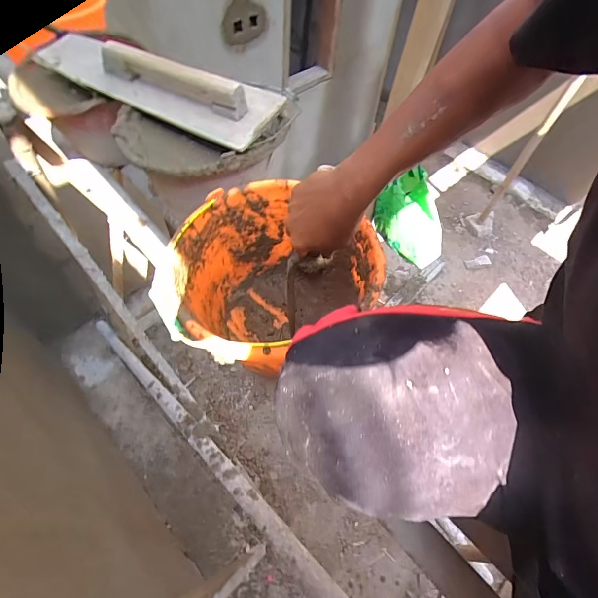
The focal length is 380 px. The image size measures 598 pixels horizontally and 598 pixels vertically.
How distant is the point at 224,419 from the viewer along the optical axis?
2.35 meters

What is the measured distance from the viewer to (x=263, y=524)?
949mm

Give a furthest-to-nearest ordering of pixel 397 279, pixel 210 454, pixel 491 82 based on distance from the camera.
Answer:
pixel 397 279 → pixel 210 454 → pixel 491 82

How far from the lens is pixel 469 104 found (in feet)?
1.19

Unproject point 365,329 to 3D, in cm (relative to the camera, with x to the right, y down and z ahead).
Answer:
(4.0, 1.9, 23.1)

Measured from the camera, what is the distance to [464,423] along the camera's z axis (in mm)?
213

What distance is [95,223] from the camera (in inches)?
65.38

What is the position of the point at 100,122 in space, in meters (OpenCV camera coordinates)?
(-0.416, -0.371, 0.799)

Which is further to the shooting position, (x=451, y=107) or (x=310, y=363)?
(x=451, y=107)

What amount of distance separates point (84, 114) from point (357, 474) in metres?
0.89

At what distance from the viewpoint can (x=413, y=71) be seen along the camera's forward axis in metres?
0.83

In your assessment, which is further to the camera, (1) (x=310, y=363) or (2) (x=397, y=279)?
(2) (x=397, y=279)

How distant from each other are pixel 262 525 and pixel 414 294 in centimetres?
207.3

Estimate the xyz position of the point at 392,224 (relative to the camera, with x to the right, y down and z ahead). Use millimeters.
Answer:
(287, -229, 1162)

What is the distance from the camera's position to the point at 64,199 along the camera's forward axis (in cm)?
153.8

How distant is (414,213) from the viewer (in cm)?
112.8

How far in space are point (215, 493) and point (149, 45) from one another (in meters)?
2.48

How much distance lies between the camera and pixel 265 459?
217.9 centimetres

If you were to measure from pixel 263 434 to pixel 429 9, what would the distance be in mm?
2094

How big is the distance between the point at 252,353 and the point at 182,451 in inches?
79.59

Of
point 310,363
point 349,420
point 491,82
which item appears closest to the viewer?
point 349,420

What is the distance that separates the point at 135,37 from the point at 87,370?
6.299ft

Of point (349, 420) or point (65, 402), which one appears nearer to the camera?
point (349, 420)
